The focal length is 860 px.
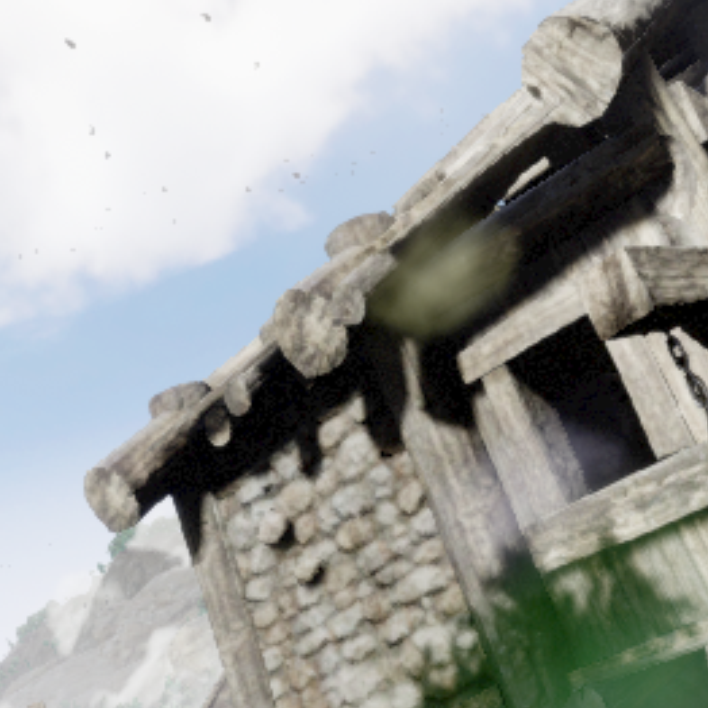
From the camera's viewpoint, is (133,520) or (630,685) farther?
(133,520)

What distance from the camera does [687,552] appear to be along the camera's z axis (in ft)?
15.5

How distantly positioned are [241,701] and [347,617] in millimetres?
1276

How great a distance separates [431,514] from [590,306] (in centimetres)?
368

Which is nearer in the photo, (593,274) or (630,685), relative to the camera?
(593,274)

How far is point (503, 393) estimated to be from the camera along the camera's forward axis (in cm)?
554

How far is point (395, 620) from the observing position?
19.8 ft

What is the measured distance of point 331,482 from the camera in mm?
6508

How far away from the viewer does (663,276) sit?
234 centimetres

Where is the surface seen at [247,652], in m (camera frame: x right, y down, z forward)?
(-0.81, 2.37, 6.98)

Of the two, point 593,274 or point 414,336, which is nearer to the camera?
point 593,274

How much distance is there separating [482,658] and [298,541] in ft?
6.01

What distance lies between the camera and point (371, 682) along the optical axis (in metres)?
6.18

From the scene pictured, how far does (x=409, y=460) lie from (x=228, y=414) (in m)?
1.54

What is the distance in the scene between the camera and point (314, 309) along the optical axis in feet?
17.7

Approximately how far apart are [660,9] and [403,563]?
4.15 m

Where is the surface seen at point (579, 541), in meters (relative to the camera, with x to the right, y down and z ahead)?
(1.38, 1.15, 5.09)

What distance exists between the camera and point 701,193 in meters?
4.60

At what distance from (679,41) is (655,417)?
6187 millimetres

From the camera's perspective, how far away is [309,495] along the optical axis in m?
6.68

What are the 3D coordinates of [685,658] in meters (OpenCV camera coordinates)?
(2.29, 2.10, 5.66)

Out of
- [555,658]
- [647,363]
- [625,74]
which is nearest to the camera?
[625,74]

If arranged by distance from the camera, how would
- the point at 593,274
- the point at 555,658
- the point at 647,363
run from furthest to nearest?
1. the point at 555,658
2. the point at 647,363
3. the point at 593,274
